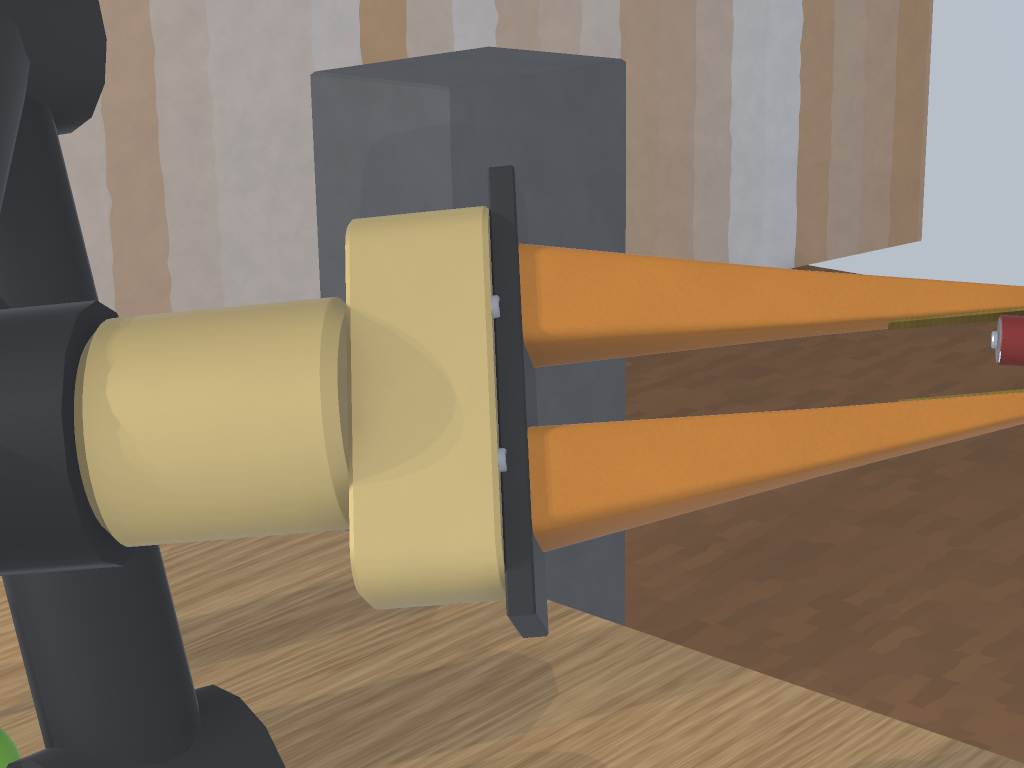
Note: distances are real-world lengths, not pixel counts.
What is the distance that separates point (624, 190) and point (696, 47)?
2.93 m

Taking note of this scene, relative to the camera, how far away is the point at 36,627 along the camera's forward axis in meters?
0.68

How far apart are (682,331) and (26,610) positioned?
1.207 ft

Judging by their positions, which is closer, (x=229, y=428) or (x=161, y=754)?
(x=229, y=428)

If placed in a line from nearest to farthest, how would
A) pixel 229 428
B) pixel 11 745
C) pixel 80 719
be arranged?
1. pixel 229 428
2. pixel 80 719
3. pixel 11 745

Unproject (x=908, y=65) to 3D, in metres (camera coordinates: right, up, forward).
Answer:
(1.207, 0.969, 5.700)

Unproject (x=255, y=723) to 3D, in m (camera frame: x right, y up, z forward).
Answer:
(-0.098, -0.129, 0.713)

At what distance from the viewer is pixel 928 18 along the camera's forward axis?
224.68 inches

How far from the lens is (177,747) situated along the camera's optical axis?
2.262 ft

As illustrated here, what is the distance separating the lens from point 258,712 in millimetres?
1034

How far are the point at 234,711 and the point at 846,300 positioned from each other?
15.50 inches

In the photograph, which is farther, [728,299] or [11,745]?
[11,745]

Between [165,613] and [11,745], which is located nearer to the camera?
[165,613]

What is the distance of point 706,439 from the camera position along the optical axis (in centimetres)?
38.5

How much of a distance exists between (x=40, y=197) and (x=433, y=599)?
0.34m

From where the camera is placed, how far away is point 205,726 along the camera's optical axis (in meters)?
0.70

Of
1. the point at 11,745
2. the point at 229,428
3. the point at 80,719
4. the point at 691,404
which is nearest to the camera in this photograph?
the point at 229,428

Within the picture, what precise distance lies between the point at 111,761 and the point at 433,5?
13.362ft

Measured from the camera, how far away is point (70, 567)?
0.41m

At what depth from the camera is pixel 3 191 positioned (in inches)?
22.80

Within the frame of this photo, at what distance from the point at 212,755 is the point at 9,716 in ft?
1.25

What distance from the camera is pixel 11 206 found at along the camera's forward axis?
2.183 feet

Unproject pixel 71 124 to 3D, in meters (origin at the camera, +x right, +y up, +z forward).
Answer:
(-0.166, 0.098, 0.706)
